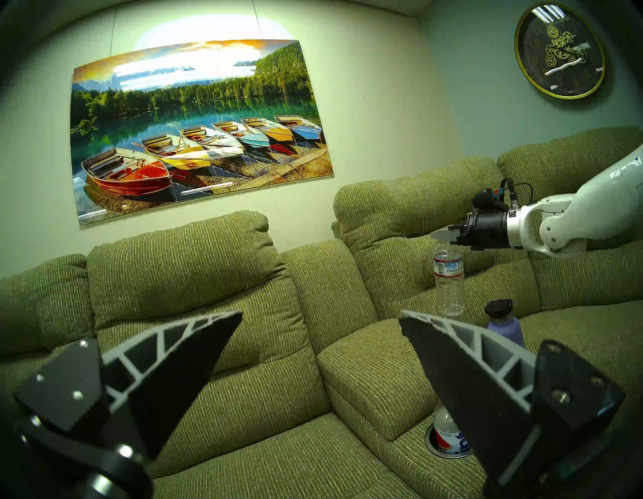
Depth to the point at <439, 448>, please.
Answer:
0.36m.
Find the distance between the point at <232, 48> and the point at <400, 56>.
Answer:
1.13m.
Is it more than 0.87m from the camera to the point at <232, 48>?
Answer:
Yes.
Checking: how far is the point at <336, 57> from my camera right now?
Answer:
1.32m.
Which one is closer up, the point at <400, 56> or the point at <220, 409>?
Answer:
The point at <220, 409>.
